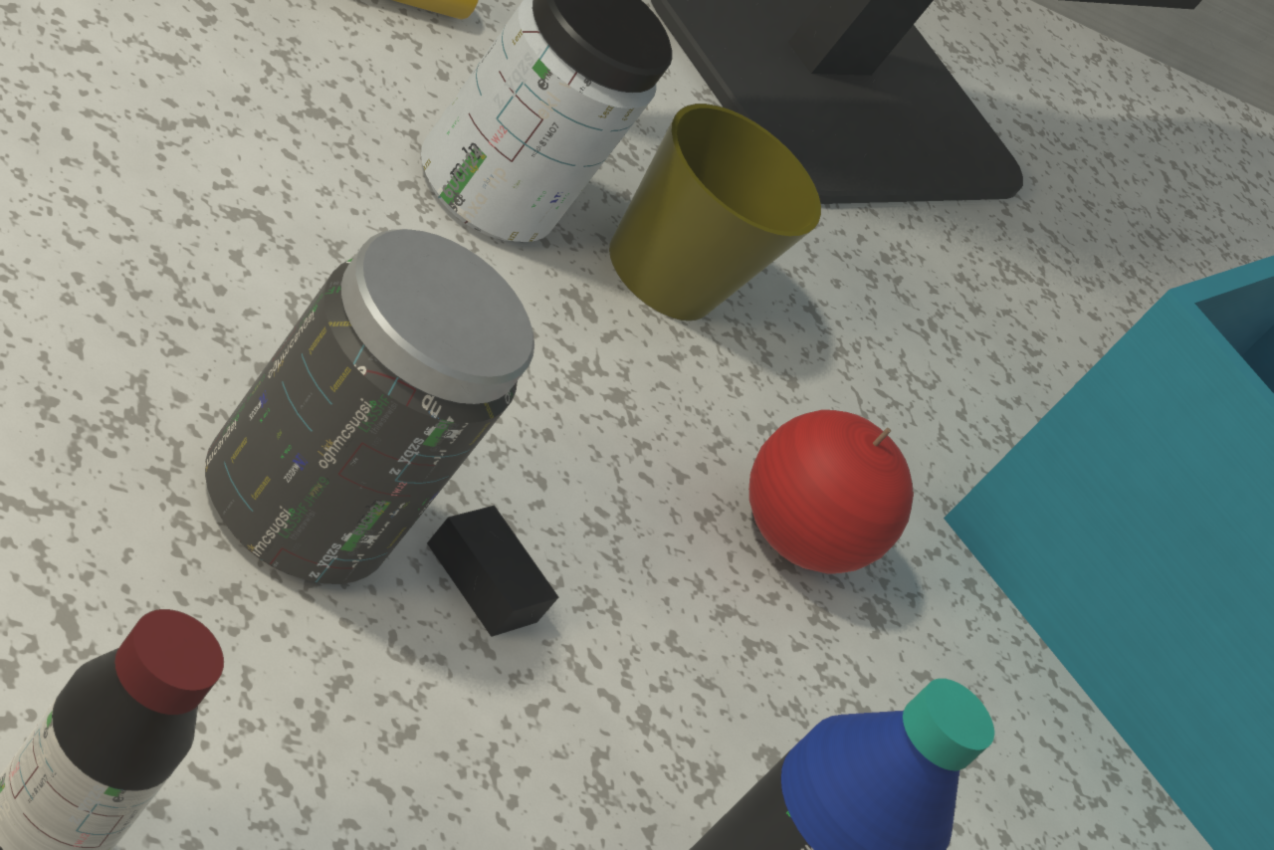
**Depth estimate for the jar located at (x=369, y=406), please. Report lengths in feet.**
3.1 feet

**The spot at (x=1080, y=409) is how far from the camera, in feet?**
4.0 feet

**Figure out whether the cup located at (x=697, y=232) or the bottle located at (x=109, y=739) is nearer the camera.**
The bottle

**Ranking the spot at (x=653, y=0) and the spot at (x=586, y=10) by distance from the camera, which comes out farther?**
The spot at (x=653, y=0)

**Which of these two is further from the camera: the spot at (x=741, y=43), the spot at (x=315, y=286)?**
The spot at (x=741, y=43)

